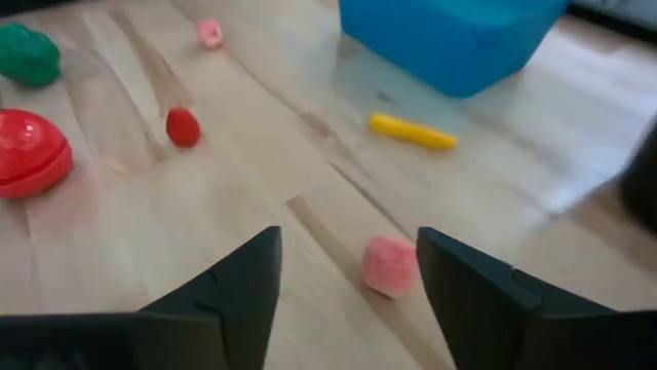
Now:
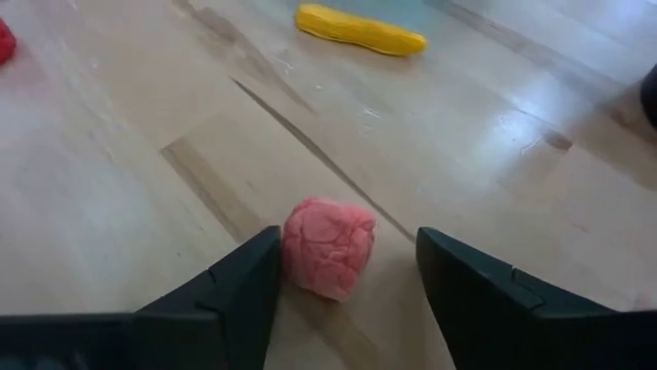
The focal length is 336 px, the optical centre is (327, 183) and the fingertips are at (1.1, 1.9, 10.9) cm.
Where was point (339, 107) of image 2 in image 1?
[397, 183]
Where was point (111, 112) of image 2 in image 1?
[253, 177]
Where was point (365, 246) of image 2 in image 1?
[412, 264]
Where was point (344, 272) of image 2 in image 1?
[399, 280]
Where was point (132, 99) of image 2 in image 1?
[266, 169]
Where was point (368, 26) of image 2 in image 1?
[417, 130]
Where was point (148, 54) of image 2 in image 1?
[274, 142]
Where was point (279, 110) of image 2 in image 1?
[357, 182]
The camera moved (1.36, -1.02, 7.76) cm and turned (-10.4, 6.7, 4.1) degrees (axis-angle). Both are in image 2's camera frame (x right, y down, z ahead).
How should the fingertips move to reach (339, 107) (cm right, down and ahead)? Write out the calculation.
Same point in image 1: (397, 183)
Lens distortion: small, but the point shifts too little to triangulate reliably
Depth ≈ 14.8 cm
Right of the camera = (x - centre x) × depth / focal length = (339 - 327) × 14.8 / 336 = 0.5 cm
Down from the camera = (y - centre y) × depth / focal length = (107 - 183) × 14.8 / 336 = -3.3 cm
From the fingertips = (right, down, depth) - fingertips = (0.5, -3.3, 14.8) - (1.1, 1.9, 10.9) = (-0.6, -5.2, 3.9) cm
Between the fingers? no
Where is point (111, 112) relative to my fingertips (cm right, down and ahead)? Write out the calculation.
Same point in image 1: (253, 177)
Lens distortion: small
Without the rotation = (253, 177) rotated by (10.4, -6.7, -4.1) degrees = (206, 121)
Parallax in x = 206 - 111 = 95 px
Pixels from centre = 206 - 327 = -121 px
Depth = (focal length × move right - pixels from centre × move ahead) / parallax = (336 × 1.36 - (-121) × 7.76) / 95 = (456.96 - (-938.96)) / 95 = 1395.92 / 95 = 14.7 cm
Right of the camera ≈ -9.6 cm
Down from the camera ≈ -3.1 cm
From the fingertips = (right, down, depth) - fingertips = (-9.6, -3.1, 14.7) - (1.1, 1.9, 10.9) = (-10.7, -5.0, 3.8) cm
Between the fingers? no
